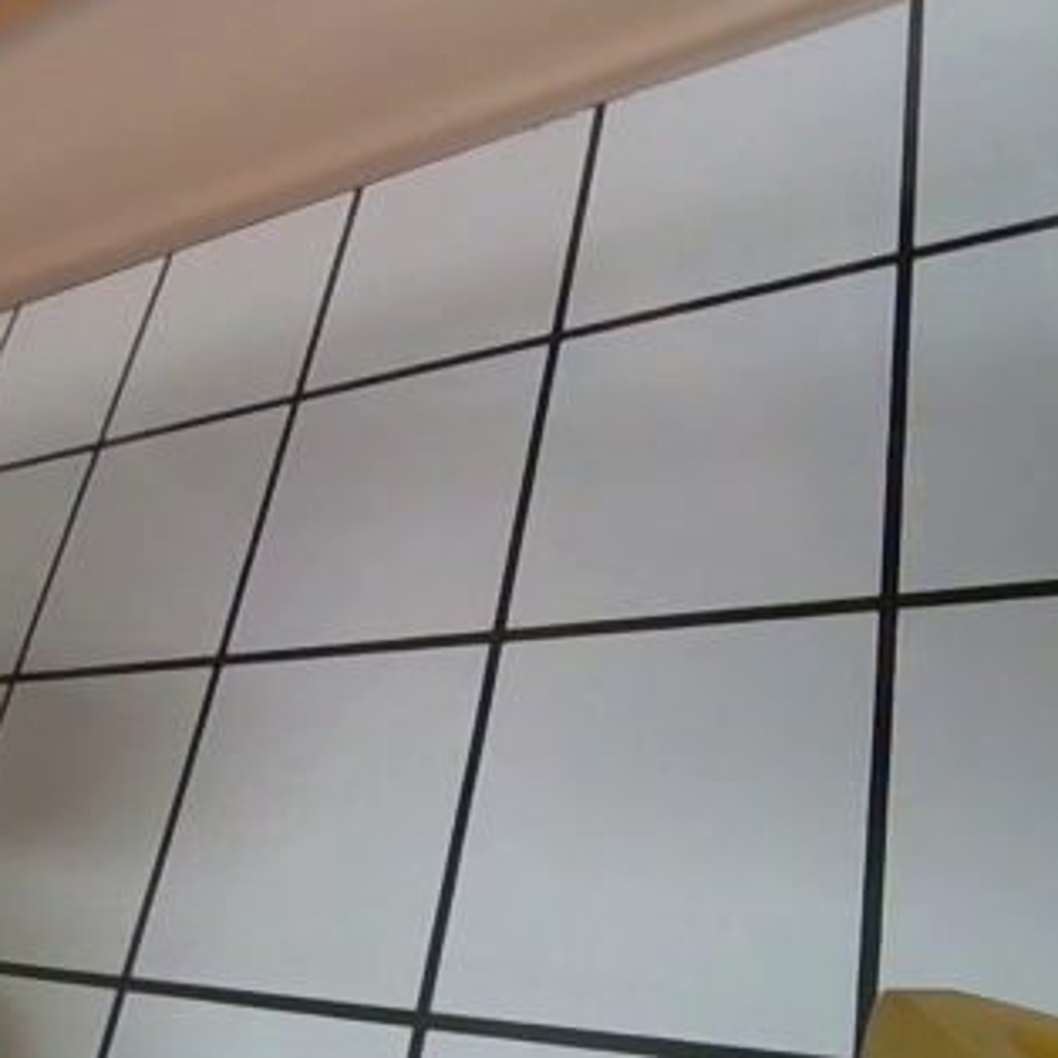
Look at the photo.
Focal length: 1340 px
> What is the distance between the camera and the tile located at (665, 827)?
29.6 cm.
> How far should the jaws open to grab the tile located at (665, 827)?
9.2 cm.
